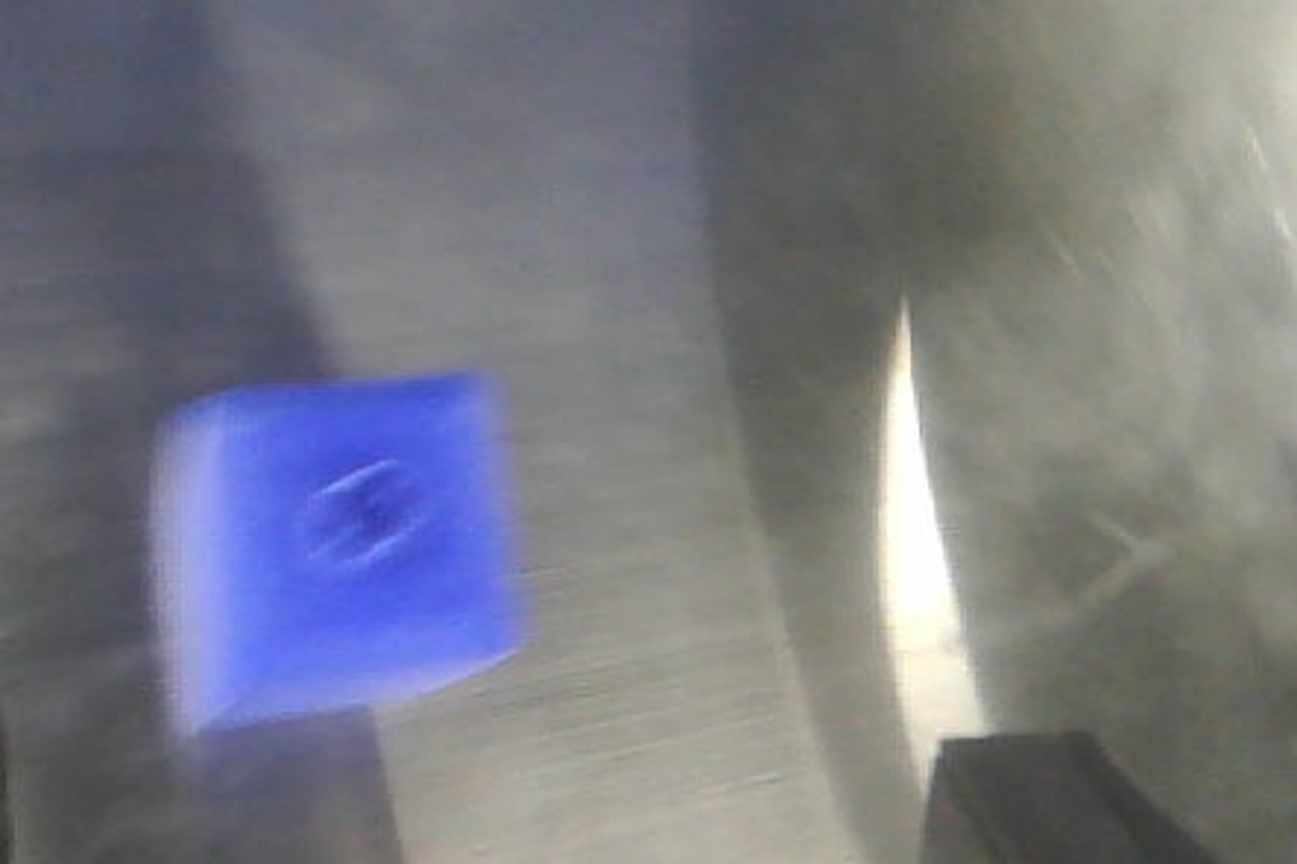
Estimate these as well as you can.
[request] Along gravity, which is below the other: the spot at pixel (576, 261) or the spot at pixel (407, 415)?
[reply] spot at pixel (576, 261)
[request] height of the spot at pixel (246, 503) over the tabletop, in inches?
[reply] 2.5
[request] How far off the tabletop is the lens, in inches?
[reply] 10.2
